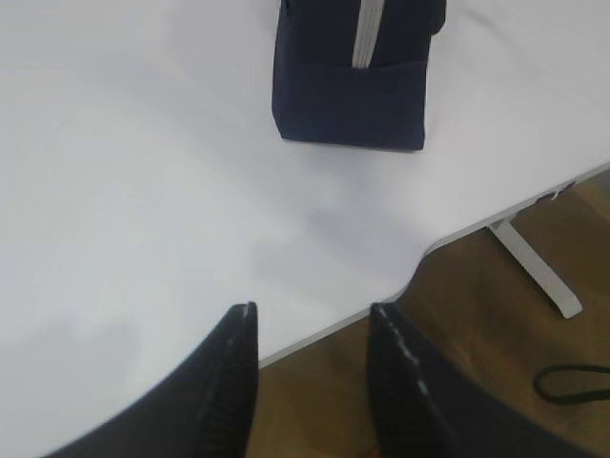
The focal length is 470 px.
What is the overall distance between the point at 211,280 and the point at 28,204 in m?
0.152

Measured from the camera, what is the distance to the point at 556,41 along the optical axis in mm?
591

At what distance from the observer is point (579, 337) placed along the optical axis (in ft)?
3.969

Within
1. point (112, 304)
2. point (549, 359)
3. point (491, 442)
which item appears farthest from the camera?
point (549, 359)

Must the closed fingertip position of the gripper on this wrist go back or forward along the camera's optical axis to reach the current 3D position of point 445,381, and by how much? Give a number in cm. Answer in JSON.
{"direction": "back", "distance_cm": 3.9}

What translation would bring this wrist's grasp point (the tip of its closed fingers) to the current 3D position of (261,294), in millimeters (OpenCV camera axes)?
(-33, 25, 209)

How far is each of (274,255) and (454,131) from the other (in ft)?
0.756

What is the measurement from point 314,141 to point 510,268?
1078 millimetres

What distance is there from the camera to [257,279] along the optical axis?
13.28 inches

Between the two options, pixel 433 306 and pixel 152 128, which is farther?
pixel 433 306

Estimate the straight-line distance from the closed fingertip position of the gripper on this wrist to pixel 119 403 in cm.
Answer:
20.8

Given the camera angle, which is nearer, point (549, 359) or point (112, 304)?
point (112, 304)

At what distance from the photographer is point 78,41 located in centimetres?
48.1

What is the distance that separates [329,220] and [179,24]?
0.302 metres

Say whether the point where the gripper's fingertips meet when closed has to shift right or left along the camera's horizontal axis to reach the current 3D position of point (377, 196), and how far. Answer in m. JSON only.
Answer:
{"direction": "right", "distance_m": 0.060}

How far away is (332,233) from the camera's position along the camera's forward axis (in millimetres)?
369

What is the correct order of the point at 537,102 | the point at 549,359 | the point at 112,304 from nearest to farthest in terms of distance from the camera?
the point at 112,304, the point at 537,102, the point at 549,359

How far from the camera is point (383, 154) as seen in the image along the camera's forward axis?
0.430 m

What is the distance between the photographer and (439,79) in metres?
0.513

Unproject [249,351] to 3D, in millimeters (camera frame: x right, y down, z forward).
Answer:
(-12, 30, 103)

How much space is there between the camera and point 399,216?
387mm

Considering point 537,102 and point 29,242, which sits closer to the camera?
point 29,242

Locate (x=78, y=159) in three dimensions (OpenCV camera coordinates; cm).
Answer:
(-18.5, -4.4, 38.6)

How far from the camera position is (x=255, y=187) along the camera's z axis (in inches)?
15.30

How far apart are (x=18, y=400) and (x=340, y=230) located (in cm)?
23.7

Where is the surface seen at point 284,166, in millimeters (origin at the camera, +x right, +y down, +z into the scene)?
(-18, -41, 406)

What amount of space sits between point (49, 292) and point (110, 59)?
0.845 ft
